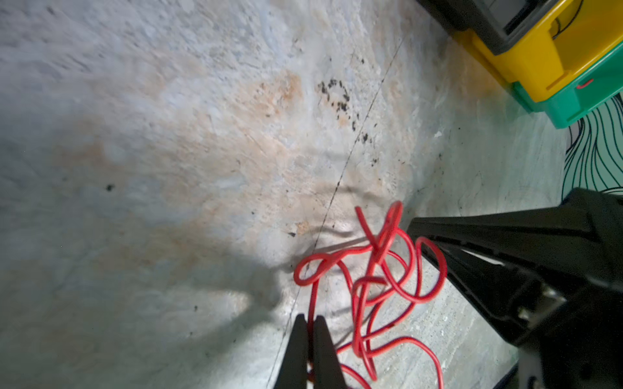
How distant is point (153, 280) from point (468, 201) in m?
0.257

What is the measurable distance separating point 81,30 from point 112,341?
91mm

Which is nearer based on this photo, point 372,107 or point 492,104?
point 372,107

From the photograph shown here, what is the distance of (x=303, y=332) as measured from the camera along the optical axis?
80mm

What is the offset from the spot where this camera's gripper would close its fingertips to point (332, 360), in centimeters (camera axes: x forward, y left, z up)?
(-2.6, -0.9, 0.4)

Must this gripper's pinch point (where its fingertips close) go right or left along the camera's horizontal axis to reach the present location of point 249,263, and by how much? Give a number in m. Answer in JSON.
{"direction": "left", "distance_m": 0.025}

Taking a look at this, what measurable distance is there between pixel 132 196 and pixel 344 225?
9.7cm

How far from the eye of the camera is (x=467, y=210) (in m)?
0.216

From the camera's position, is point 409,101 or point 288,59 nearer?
point 288,59

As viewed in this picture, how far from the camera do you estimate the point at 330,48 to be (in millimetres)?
113

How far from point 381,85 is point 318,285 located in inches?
4.68

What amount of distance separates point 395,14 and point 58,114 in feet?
0.565

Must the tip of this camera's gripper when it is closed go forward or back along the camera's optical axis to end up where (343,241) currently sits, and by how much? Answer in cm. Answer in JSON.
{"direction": "forward", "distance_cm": 3.3}

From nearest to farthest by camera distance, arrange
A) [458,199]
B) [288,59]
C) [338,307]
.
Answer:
[288,59] → [338,307] → [458,199]

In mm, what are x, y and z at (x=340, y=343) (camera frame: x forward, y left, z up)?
(131, -20, -80)

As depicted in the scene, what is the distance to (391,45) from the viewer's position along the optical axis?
0.139 metres

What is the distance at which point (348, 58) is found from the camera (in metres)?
0.120

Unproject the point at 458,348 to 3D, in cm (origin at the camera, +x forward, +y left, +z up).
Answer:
(22.6, -15.7, -14.4)

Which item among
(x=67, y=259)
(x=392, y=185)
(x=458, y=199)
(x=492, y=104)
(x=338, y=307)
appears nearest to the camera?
(x=67, y=259)

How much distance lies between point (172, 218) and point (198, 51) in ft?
0.192

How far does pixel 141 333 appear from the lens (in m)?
0.077

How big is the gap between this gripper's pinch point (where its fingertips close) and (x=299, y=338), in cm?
1.8

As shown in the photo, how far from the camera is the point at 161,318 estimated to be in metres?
0.080

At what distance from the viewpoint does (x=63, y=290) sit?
6.5 cm

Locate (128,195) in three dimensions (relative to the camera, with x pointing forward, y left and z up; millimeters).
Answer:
(72, 59, 1)

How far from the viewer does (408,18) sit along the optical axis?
147 millimetres

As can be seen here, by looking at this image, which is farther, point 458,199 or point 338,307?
point 458,199
